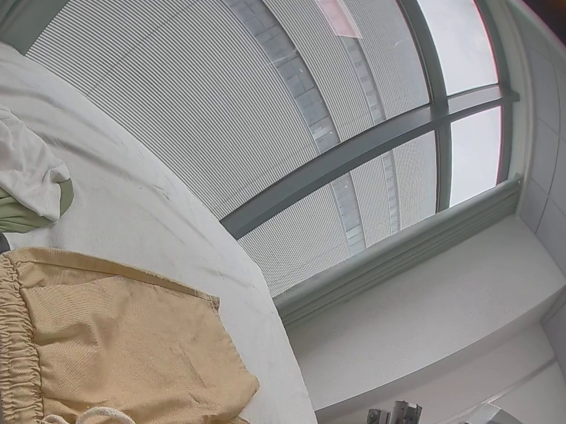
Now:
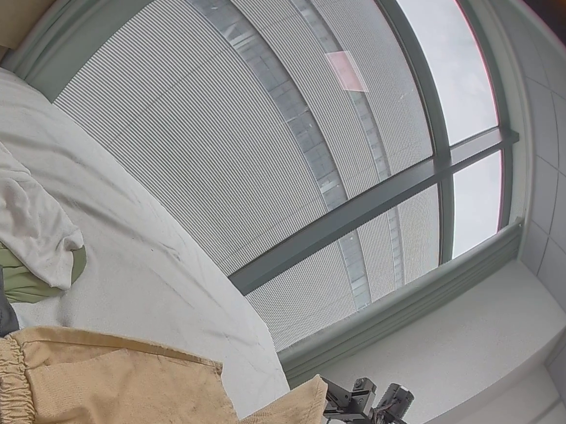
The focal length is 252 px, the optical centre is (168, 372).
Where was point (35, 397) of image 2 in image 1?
[32, 314]
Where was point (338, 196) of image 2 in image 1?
[331, 142]
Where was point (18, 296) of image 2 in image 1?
[6, 226]
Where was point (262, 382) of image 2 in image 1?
[259, 322]
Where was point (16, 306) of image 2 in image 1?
[5, 234]
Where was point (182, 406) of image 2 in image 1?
[181, 336]
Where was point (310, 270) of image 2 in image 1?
[303, 213]
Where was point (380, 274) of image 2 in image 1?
[375, 223]
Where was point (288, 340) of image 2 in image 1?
[282, 287]
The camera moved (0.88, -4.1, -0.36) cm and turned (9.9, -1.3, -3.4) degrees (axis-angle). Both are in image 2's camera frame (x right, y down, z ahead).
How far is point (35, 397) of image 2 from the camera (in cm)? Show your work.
Same point in image 1: (32, 314)
Lens distortion: too large to triangulate
Depth ≈ 17.9 cm
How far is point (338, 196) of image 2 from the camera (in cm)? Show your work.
Same point in image 1: (331, 142)
Lens distortion: too large to triangulate
Depth ≈ 107.1 cm
